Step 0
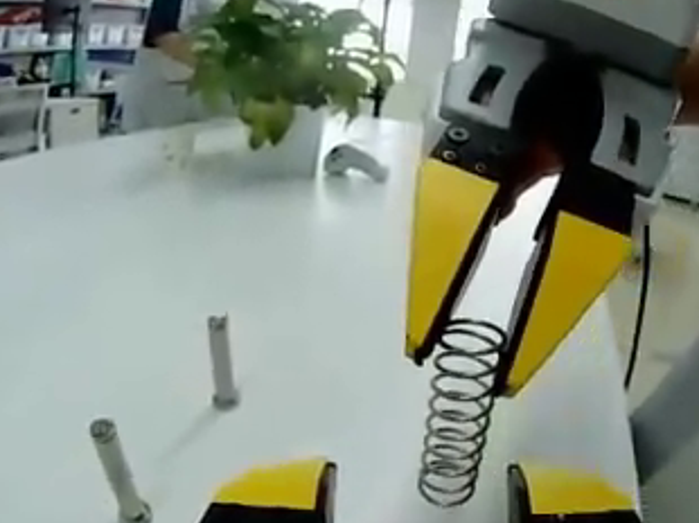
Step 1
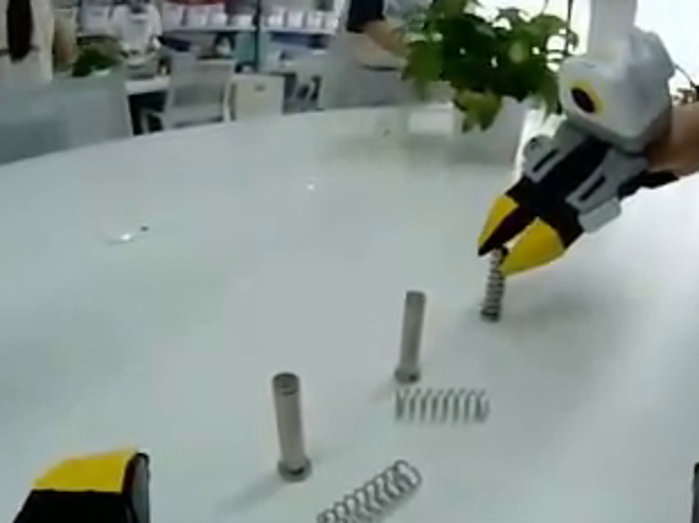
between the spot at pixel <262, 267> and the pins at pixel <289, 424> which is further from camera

the spot at pixel <262, 267>

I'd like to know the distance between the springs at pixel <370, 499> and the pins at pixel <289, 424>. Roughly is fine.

I get 5cm.

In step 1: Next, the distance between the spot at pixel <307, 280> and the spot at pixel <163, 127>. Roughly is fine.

Looks like 266cm.

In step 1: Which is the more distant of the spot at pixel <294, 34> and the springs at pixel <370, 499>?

The spot at pixel <294, 34> is farther.

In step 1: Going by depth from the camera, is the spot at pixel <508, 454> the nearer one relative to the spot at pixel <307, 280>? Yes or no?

Yes

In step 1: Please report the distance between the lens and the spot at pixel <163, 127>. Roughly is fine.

It's roughly 268cm from the lens.

